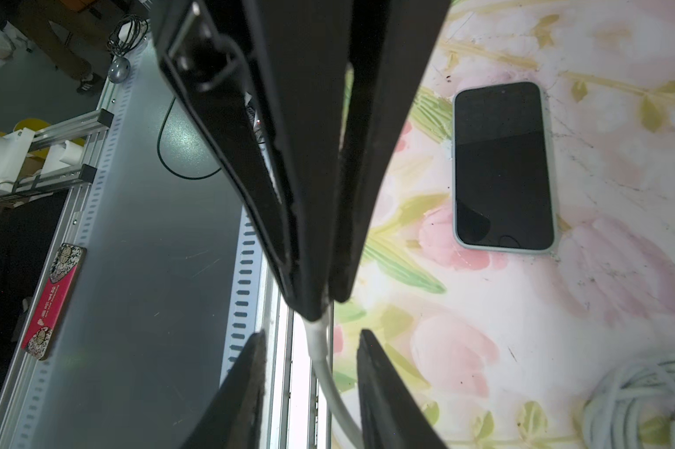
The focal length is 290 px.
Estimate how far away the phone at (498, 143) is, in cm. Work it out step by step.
Real span ≈ 14.9 cm
Edge pixels: (494, 85), (506, 250)
Span in the image = sqrt((506 - 494)^2 + (250 - 85)^2) = 165 px
Depth = focal length * real span / span in the image = 290 * 14.9 / 165 = 26.2 cm
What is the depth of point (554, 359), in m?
0.22
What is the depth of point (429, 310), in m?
0.26
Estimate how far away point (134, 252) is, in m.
0.46
